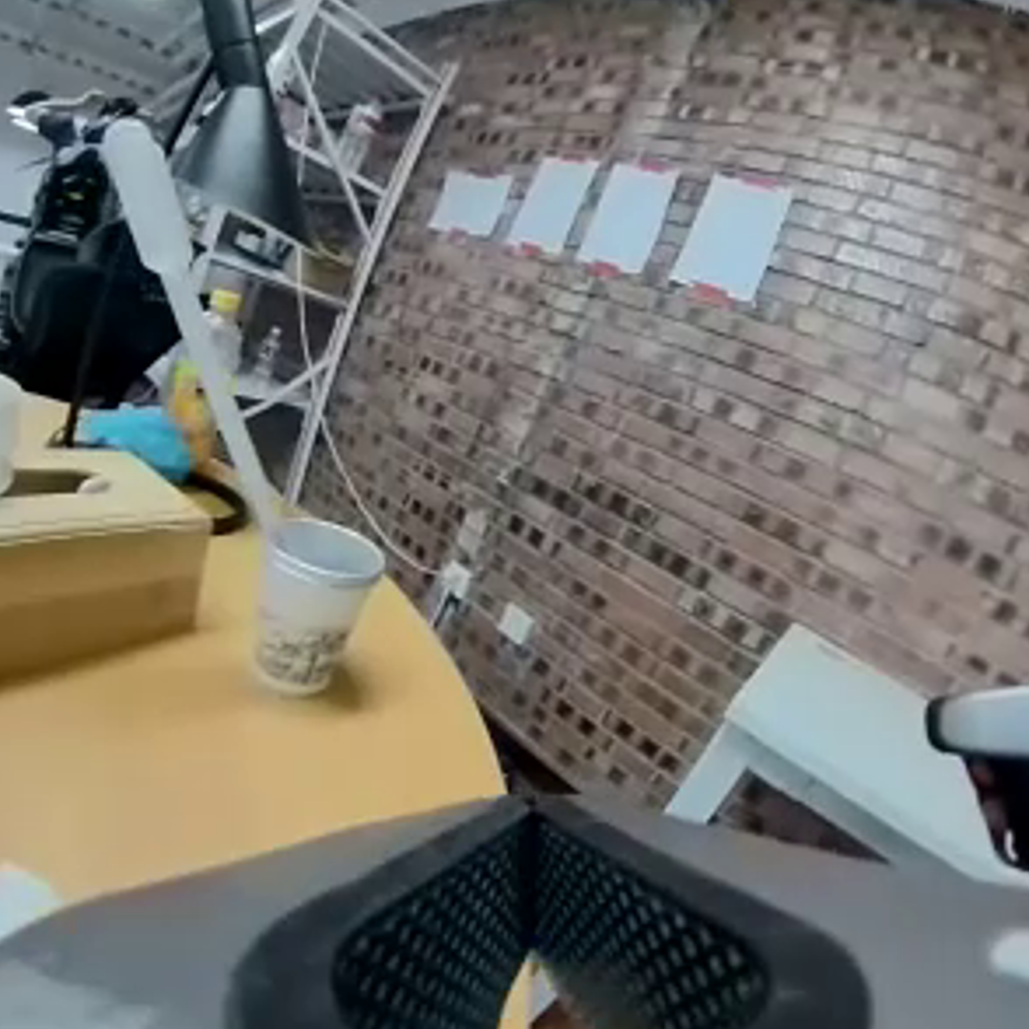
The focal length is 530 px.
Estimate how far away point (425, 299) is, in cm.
170.1
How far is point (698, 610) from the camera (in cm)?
116.5
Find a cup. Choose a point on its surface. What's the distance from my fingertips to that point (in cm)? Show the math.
Where the fingertips would meet: pixel (549, 777), depth ≈ 11.0 cm
Cup: pixel (306, 635), depth ≈ 29.8 cm
Ahead = object depth - fingertip depth = 29.8 - 11.0 = 18.8 cm
Right of the fingertips ≈ -13.0 cm
Down from the fingertips ≈ 0.7 cm
Total distance = √(ahead² + right² + down²) = √(18.8² + (-13.0)² + 0.7²) = 22.9 cm
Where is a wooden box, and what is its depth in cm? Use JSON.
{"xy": [82, 561], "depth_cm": 23.8}
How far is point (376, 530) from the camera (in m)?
1.813
